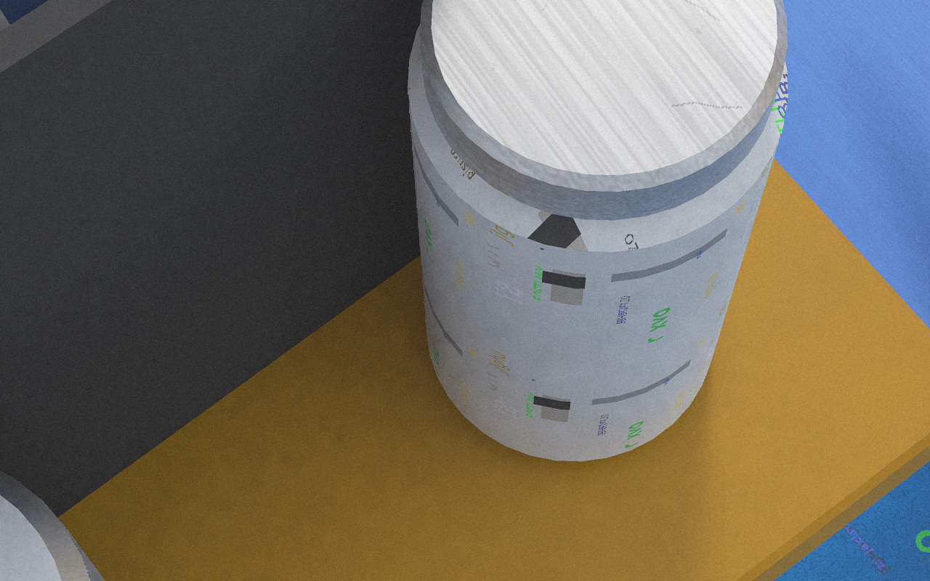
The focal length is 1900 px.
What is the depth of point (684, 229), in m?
0.326
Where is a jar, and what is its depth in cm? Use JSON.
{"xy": [587, 205], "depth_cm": 31.5}
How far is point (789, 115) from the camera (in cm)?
123.1
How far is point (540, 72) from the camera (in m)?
0.316
